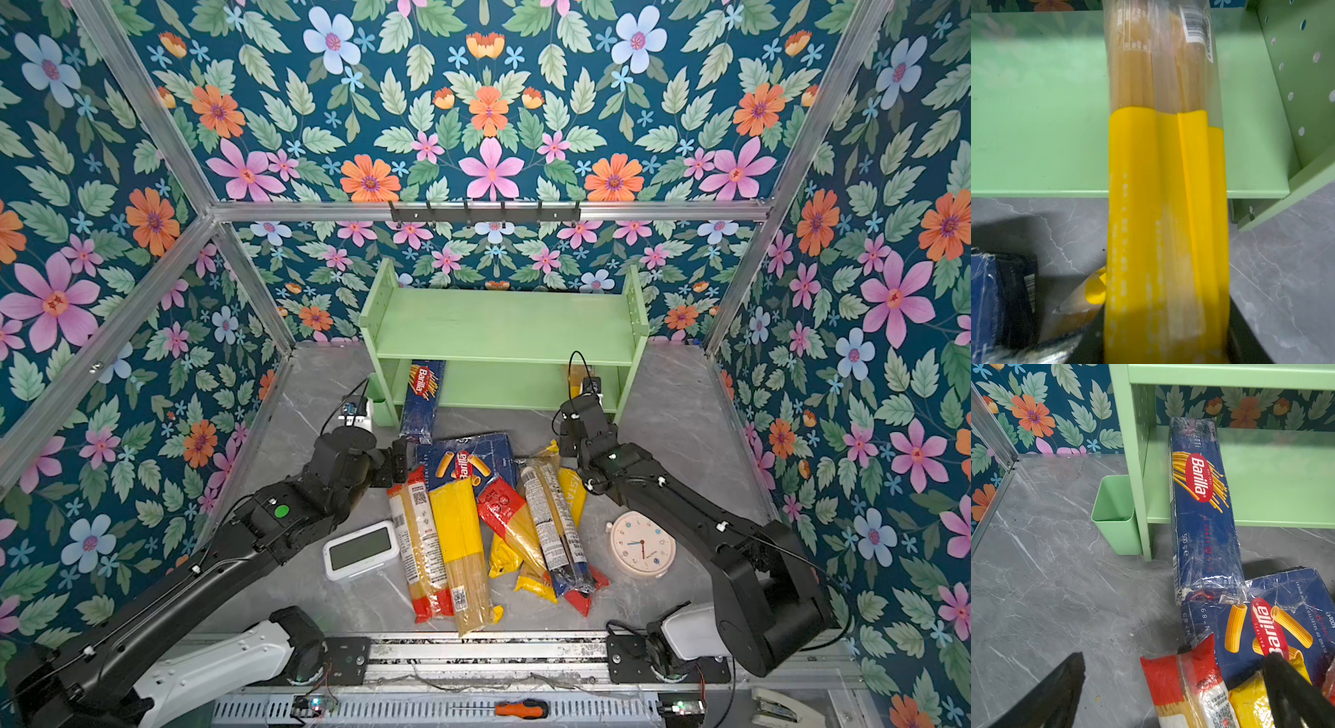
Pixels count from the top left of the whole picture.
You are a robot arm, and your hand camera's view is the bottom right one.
Prompt: sideways move needed to align with the dark blue spaghetti box located at (1204, 540)?
Response: Right by 2.9 cm.

Prompt: how far left or right do the fingers have to go to be in line with the wide box located at (1271, 626)
Response: Right by 12.5 cm.

Prompt: how much further forward from the gripper tips to the dark blue spaghetti box located at (1204, 540)
Response: ~11.8 cm.

